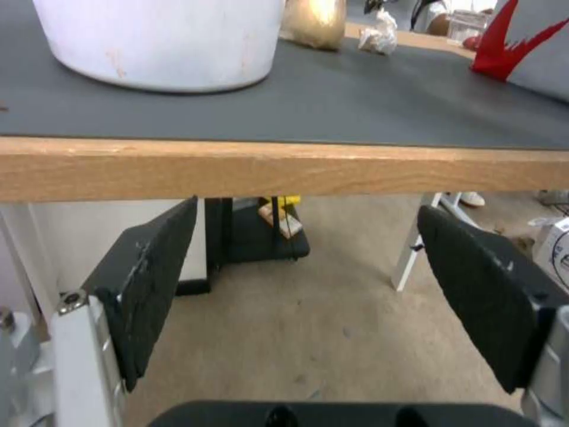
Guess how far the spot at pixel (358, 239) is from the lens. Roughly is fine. 145 centimetres
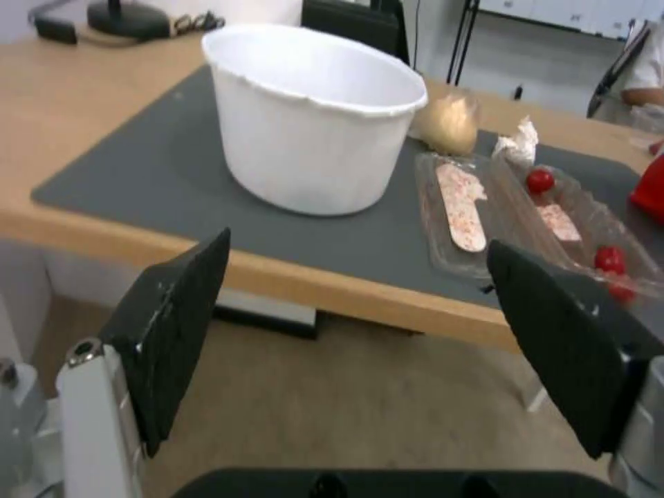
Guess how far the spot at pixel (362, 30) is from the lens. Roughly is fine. 66 centimetres
